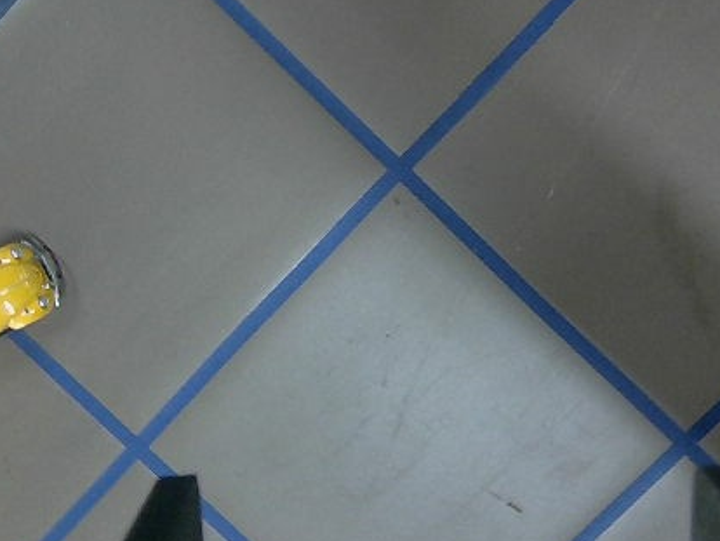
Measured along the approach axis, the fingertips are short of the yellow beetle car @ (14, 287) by 12.3 in.
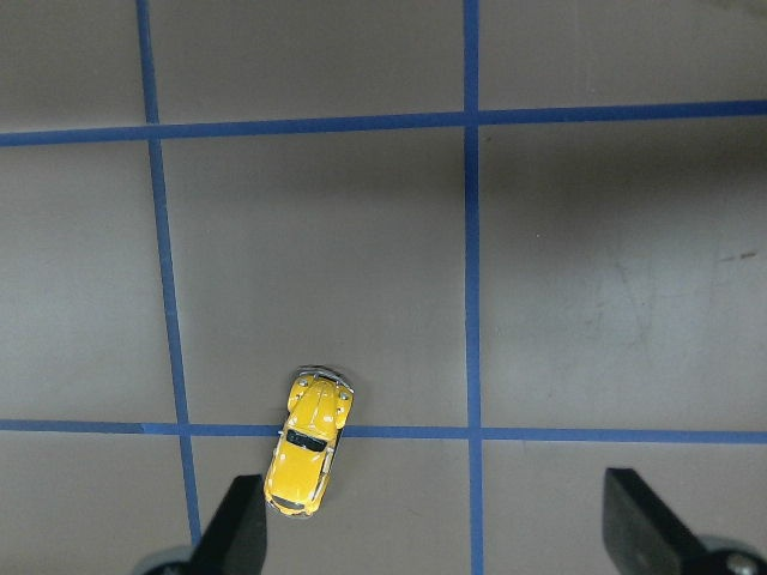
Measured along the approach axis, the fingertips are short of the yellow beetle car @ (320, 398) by 10.1 in.
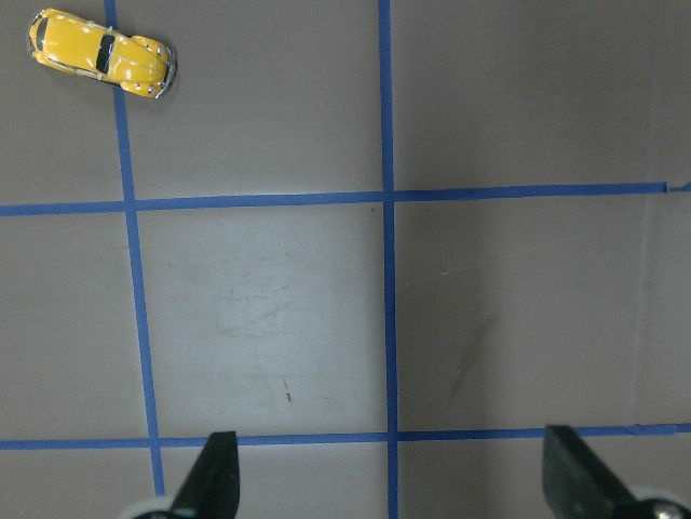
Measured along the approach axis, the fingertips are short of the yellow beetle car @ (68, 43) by 10.9 in.
